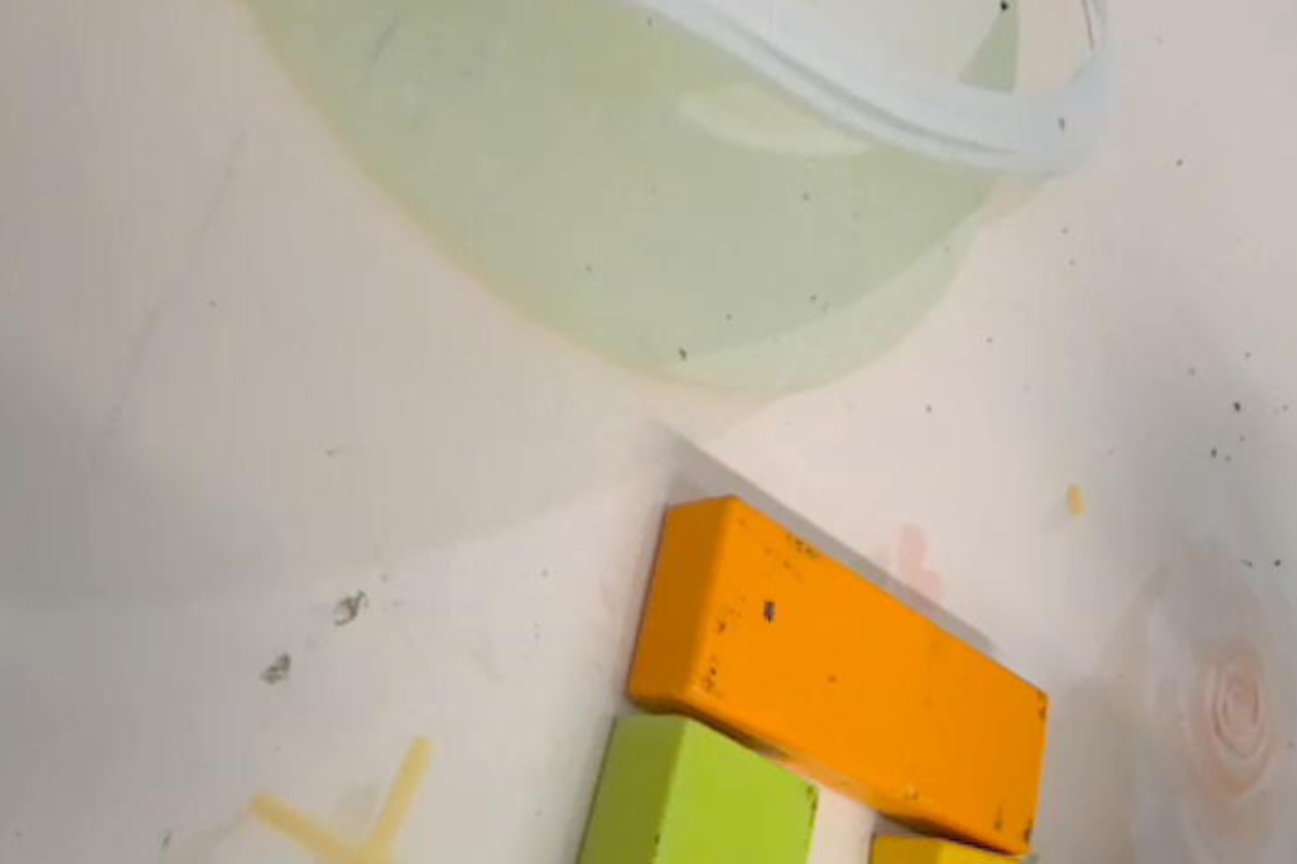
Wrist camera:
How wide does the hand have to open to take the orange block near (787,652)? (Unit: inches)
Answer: Around 1 in, I'd say.
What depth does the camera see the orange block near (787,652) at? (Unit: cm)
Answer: Close to 18 cm.
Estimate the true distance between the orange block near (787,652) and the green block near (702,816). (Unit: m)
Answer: Estimated: 0.03 m.
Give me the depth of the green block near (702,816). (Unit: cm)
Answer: About 16 cm from the camera.
